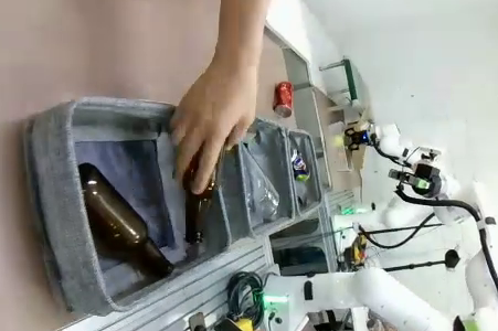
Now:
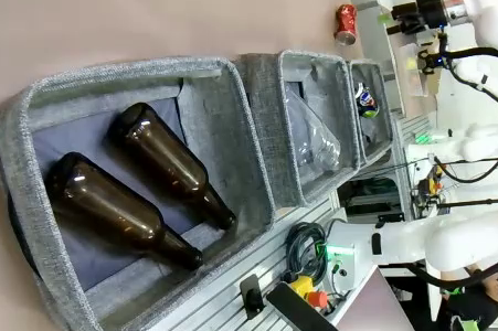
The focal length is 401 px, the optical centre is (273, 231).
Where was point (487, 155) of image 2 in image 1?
[408, 221]
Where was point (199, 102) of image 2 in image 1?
[171, 147]
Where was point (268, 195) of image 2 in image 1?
[226, 225]
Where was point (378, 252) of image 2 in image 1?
[310, 297]
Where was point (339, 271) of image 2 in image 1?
[275, 319]
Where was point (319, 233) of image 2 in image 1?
[257, 282]
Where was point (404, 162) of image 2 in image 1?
[331, 231]
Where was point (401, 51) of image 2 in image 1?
[329, 129]
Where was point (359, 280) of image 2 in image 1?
[294, 327]
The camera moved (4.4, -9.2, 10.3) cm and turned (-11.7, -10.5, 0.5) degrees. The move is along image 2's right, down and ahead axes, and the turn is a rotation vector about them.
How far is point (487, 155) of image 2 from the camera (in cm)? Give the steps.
Match in image 1: (408, 221)
Lens distortion: too large to triangulate
Depth by eye ≈ 214.9 cm
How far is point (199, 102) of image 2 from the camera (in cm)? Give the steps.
Match in image 1: (171, 147)
Lens distortion: too large to triangulate
Depth by eye ≈ 48.6 cm
